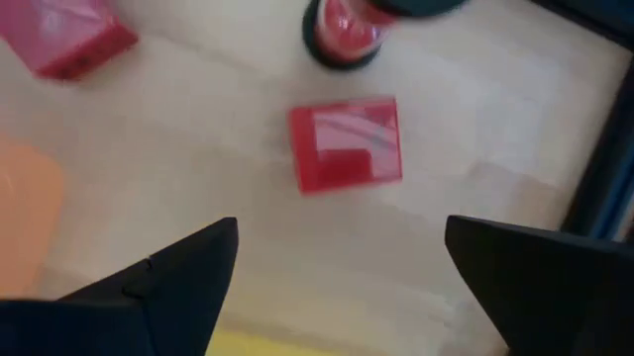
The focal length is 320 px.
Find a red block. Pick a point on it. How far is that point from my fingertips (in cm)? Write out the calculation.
Where the fingertips would meet: pixel (345, 232), depth ≈ 10.9 cm
Red block: pixel (346, 143), depth ≈ 16.7 cm
Forward = object depth - fingertip depth = 16.7 - 10.9 = 5.8 cm
Right of the fingertips ≈ 0.6 cm
Down from the fingertips ≈ -3.6 cm
Distance = √(forward² + right² + down²) = √(5.8² + 0.6² + (-3.6)²) = 6.9 cm
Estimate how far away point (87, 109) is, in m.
0.171
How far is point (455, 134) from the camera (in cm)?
20.0
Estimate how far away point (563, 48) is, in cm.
20.2
